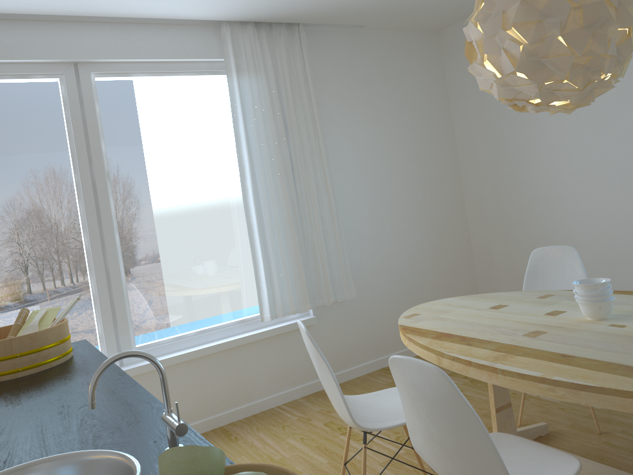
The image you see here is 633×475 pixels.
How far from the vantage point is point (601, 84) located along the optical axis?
206cm

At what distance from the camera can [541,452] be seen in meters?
1.92

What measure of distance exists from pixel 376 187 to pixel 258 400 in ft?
6.06

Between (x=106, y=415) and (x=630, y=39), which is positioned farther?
(x=630, y=39)

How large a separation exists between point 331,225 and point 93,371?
257 centimetres

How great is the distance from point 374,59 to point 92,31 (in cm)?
218

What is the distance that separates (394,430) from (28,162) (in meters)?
2.68

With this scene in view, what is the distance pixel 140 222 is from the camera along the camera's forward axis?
373 centimetres

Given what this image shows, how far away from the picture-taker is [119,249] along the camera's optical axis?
365cm

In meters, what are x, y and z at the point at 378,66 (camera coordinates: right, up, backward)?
(0.51, 1.41, -4.63)

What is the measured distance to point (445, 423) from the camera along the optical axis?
5.46 ft

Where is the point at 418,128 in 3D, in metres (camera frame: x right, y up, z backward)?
(0.87, 0.93, -4.83)

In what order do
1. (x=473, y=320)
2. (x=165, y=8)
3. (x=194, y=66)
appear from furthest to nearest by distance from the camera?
(x=194, y=66)
(x=165, y=8)
(x=473, y=320)

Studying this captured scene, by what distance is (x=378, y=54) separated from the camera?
4.63 meters

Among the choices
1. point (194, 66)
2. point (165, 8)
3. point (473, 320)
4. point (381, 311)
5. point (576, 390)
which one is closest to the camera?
point (576, 390)

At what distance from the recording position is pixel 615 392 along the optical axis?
1685 mm

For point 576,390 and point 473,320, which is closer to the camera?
point 576,390

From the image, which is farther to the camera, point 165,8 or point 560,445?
point 165,8

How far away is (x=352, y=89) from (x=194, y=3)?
4.91 feet

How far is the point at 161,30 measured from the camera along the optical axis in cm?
372

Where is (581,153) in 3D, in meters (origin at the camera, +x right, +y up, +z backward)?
(1.89, 0.60, -4.04)

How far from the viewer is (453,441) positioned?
167cm

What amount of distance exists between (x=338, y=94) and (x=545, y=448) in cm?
313
